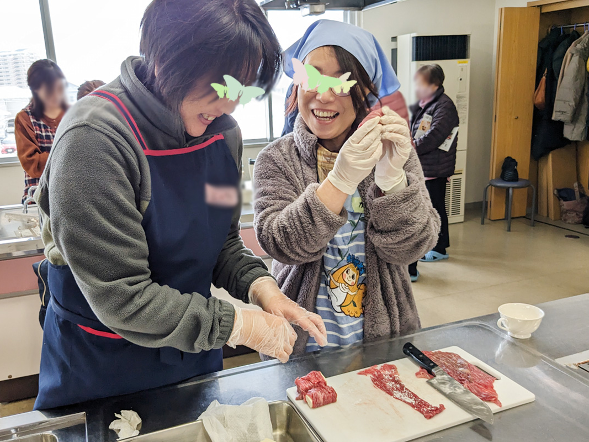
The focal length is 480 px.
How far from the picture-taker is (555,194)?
4.79 meters

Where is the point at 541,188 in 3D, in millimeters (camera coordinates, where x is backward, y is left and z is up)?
(-4938, -2509, 329)

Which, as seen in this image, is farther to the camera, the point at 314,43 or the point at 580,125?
the point at 580,125

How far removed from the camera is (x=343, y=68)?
0.94 m

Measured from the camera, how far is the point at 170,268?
840 mm

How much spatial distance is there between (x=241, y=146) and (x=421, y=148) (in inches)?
21.6

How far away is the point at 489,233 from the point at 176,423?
4052 mm

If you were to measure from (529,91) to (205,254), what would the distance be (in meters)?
4.59

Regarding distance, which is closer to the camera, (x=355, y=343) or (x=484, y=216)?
(x=355, y=343)

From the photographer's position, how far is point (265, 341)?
0.88 meters

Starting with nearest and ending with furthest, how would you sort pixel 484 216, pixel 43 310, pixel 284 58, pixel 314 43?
1. pixel 284 58
2. pixel 314 43
3. pixel 43 310
4. pixel 484 216

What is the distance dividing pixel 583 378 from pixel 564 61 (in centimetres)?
413

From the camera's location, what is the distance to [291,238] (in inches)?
40.2

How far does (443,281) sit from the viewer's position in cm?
338

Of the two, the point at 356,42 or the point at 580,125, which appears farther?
the point at 580,125

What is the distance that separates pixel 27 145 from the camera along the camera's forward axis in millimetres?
639

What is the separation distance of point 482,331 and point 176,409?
755 millimetres

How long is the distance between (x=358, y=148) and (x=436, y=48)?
31cm

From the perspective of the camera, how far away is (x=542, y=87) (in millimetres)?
4530

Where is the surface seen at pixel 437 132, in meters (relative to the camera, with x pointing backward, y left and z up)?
(-1.20, -0.36, 0.22)

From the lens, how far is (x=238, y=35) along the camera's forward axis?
0.65 metres

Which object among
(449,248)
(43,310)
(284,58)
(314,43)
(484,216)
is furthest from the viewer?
(484,216)

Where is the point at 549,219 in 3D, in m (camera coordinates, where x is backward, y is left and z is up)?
(-4.82, -2.53, 0.01)
